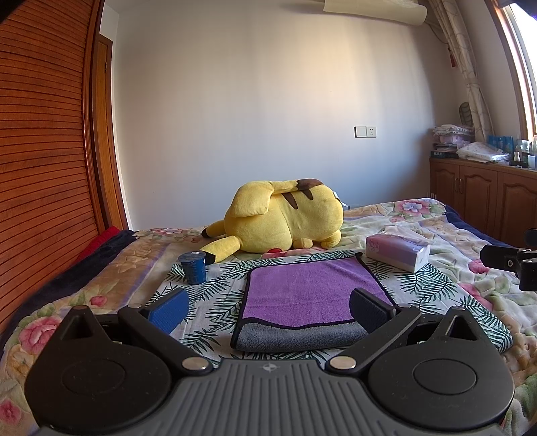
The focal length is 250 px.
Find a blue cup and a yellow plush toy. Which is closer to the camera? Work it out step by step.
Blue cup: pixel (193, 262), depth ~ 56.2 cm
Yellow plush toy: pixel (267, 215), depth ~ 76.3 cm
Compare the depths: 56.2 < 76.3
Answer: blue cup
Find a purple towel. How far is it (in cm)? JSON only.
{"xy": [295, 306], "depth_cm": 45.5}
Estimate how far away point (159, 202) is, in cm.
182.3
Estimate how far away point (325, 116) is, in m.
1.64
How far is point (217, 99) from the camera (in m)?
1.60
